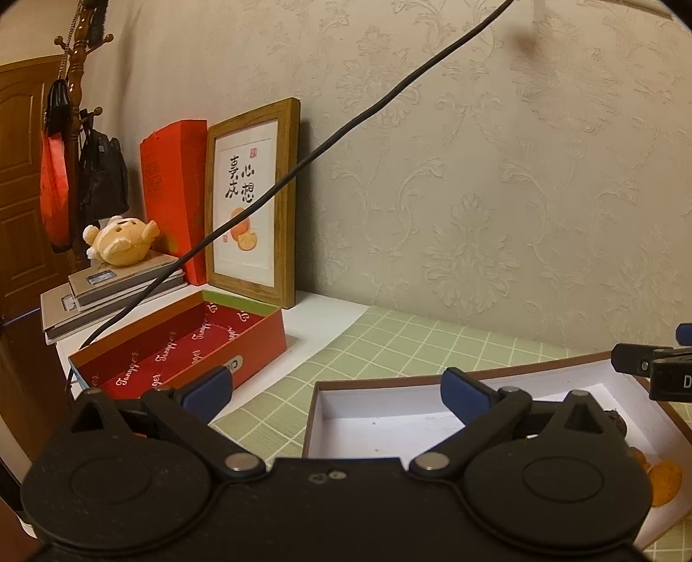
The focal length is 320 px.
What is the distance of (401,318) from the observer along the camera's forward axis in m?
0.455

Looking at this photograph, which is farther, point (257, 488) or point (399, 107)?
point (399, 107)

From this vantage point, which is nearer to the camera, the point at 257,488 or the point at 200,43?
the point at 257,488

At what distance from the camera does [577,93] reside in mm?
251

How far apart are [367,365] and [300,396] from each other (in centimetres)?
8.6

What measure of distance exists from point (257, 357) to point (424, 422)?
0.201m

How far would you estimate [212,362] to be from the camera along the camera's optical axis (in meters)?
0.305

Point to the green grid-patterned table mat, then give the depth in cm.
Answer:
[389, 346], 39.4 cm

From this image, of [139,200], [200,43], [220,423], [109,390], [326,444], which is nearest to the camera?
[326,444]

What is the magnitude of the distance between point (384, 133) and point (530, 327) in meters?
0.345

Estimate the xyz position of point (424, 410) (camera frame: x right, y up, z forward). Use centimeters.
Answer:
(7.9, -10.9, 28.0)

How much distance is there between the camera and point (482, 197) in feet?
1.244

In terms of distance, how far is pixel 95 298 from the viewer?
522 mm

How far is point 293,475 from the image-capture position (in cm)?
5.7

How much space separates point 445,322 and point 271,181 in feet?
1.146

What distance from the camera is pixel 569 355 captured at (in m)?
0.333

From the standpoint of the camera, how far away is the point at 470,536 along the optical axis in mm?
39

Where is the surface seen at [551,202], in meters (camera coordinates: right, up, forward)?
(0.264, 0.113, 0.326)

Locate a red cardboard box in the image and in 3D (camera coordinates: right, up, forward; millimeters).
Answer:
(195,342), at (-211, -71, 438)
